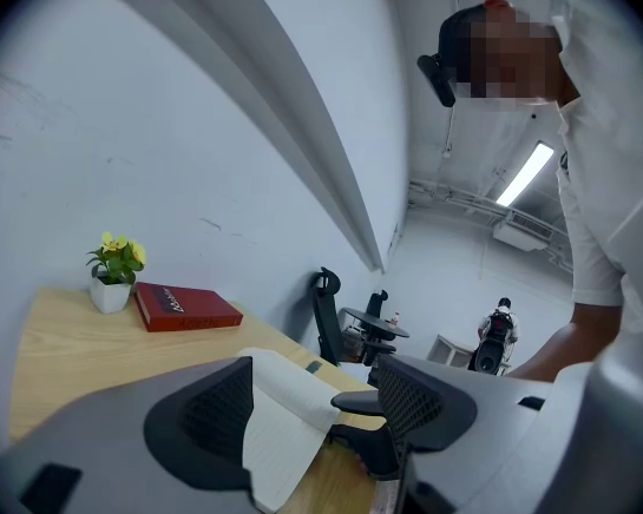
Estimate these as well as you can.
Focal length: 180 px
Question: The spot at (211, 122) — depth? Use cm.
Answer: The camera is 37.3 cm from the spot at (211, 122).

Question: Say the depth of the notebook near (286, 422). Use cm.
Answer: Roughly 19.2 cm from the viewpoint.

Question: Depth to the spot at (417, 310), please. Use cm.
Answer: It's about 290.2 cm away.

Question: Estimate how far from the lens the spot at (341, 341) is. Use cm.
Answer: Its depth is about 115.4 cm.

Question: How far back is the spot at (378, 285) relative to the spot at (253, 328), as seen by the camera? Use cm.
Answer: The gap is 277.4 cm.

